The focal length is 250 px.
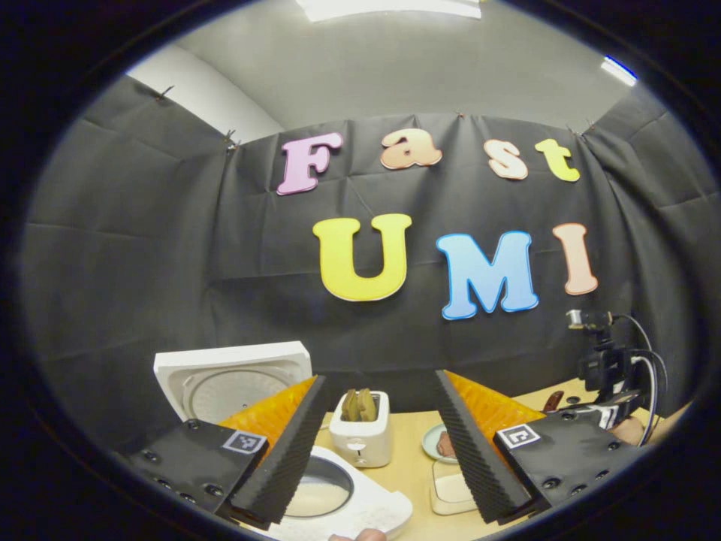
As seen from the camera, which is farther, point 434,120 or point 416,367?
point 434,120

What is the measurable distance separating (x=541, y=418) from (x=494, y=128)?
4.062ft

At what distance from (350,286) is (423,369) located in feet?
1.353

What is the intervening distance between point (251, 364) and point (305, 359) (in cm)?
8.6

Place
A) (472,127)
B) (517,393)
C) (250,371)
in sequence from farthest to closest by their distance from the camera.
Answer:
(472,127)
(517,393)
(250,371)

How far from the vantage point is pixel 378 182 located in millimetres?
879

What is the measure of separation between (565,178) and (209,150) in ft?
5.532

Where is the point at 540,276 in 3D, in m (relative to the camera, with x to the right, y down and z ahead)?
(0.637, 0.022, 0.680)

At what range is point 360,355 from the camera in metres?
0.780

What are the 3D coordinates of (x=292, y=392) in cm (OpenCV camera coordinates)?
(-4.1, 8.0, 11.9)

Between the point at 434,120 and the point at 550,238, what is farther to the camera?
the point at 434,120

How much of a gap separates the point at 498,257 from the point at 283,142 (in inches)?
43.65

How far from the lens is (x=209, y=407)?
261 millimetres

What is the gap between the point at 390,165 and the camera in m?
0.882

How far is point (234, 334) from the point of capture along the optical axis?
33.60 inches

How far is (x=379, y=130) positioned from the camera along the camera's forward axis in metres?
0.914

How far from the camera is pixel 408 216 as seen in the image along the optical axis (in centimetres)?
82.9

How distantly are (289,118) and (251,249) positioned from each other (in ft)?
7.338

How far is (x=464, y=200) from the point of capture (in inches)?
30.90

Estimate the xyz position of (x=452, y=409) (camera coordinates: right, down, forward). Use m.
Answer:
(0.046, 0.080, 0.096)

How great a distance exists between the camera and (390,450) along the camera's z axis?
424mm

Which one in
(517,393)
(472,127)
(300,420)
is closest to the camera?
(300,420)
